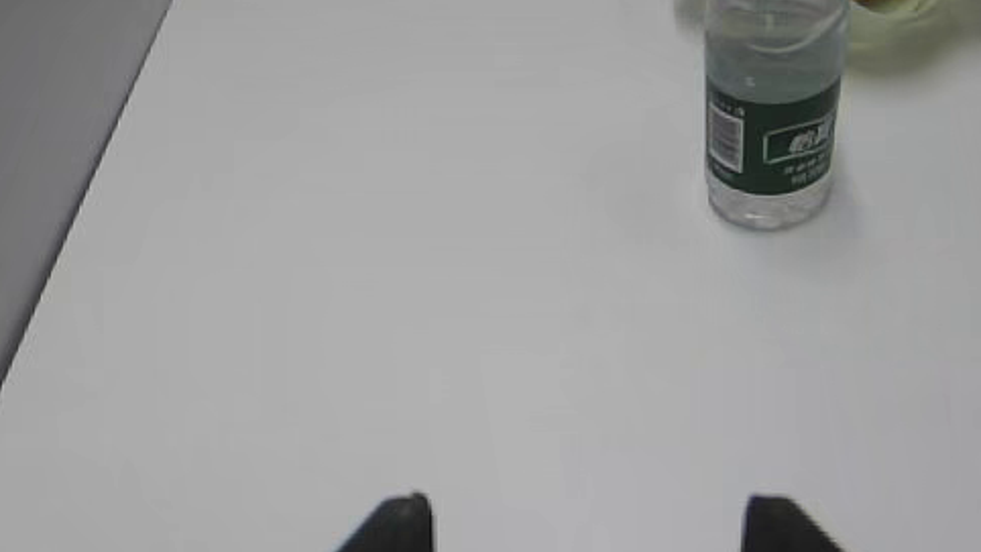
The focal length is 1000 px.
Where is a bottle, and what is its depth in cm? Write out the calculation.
Position in the image: (778, 1)
Edges: (705, 30), (842, 42)
Size in the image = sqrt((842 - 705)^2 + (42 - 30)^2) = 138 px
Real size: about 5.6 cm
Depth = focal length * real size / size in the image = 1000 * 5.6 / 138 = 40.6 cm
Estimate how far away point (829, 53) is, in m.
0.407
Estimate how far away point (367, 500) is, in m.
0.402
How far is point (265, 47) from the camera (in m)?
0.626
